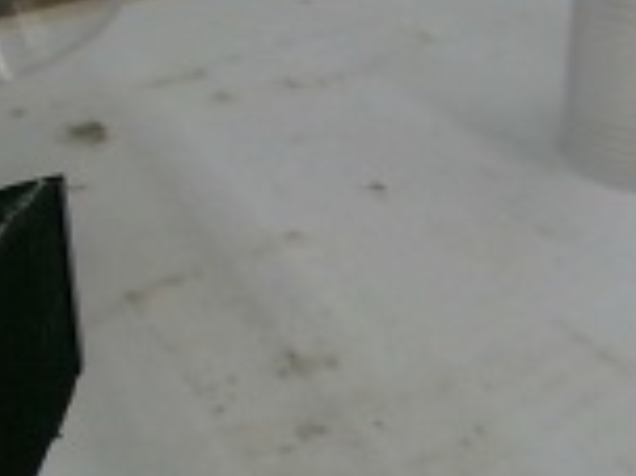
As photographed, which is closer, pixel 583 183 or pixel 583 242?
pixel 583 242

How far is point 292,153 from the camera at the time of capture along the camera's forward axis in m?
0.43

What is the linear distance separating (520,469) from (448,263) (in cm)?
10.2

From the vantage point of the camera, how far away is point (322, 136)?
443 mm

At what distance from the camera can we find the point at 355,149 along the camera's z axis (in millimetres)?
431

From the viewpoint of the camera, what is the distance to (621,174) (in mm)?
383

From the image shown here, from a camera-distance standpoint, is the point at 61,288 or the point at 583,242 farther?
the point at 583,242

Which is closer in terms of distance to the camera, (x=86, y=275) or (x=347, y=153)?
(x=86, y=275)

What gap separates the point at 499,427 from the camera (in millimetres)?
279

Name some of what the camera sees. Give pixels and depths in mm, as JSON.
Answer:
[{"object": "white mat", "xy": [343, 254], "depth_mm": 359}]

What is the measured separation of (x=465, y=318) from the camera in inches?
12.69

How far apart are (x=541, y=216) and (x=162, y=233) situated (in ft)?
0.51

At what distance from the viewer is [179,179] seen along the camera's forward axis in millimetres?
414

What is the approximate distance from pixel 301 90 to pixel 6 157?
15.5cm

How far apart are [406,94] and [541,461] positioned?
0.830 feet

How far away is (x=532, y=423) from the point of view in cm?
28.0

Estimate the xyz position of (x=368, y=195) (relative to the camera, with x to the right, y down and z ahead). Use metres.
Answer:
(0.022, -0.018, 0.394)

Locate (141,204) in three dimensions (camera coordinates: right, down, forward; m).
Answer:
(-0.077, -0.015, 0.400)
